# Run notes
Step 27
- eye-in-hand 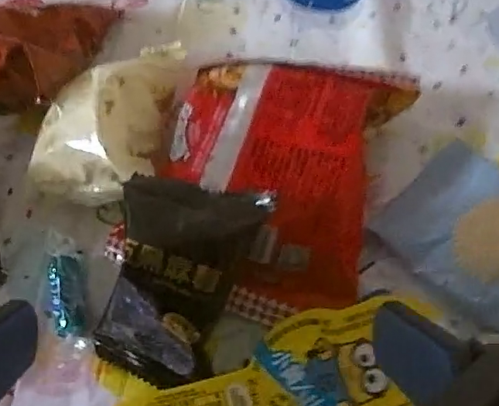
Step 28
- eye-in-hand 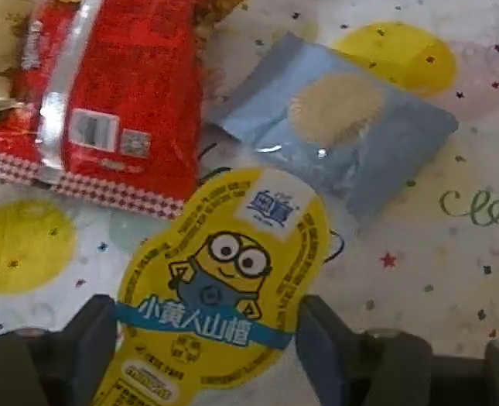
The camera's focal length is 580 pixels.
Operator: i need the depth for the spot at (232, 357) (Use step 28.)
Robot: 14.7 cm
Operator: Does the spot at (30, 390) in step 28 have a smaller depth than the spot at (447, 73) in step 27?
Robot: yep
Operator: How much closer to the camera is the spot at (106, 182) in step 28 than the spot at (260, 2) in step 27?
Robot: 7.2 cm
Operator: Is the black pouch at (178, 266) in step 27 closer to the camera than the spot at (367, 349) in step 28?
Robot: nope
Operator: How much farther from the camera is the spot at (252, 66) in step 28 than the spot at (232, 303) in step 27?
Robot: 3.3 cm
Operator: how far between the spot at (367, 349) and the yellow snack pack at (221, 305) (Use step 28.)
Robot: 5.9 cm
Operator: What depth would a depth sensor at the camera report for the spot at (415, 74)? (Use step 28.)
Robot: 23.8 cm
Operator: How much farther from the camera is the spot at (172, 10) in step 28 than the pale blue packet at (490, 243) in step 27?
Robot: 3.1 cm
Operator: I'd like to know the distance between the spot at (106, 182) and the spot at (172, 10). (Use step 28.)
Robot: 7.5 cm
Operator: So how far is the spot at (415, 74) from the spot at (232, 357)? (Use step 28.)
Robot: 15.2 cm
